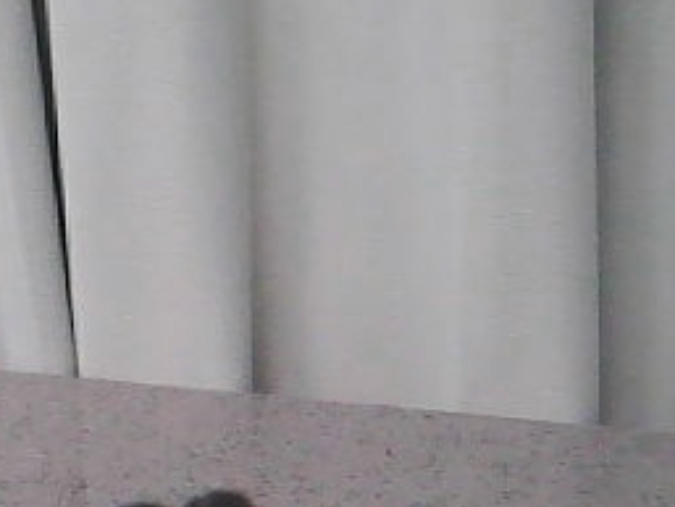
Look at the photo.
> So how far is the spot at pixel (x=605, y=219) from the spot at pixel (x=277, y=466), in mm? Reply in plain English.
The straight-line distance between the spot at pixel (x=605, y=219) and the spot at pixel (x=277, y=466) is 190 millimetres.
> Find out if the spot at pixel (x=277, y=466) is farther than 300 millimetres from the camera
Yep.
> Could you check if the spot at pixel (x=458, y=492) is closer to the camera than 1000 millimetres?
Yep.
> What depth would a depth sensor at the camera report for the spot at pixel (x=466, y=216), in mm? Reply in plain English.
From where the picture was taken, the spot at pixel (x=466, y=216) is about 609 millimetres away.
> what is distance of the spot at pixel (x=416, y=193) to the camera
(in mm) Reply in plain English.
The camera depth at the spot at pixel (x=416, y=193) is 622 millimetres.
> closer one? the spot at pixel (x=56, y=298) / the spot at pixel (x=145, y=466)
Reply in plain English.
Looking at the spot at pixel (x=56, y=298) and the spot at pixel (x=145, y=466), what sits nearer the lens is the spot at pixel (x=145, y=466).
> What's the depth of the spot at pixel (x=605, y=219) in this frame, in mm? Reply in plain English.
The spot at pixel (x=605, y=219) lies at roughly 616 millimetres from the camera.
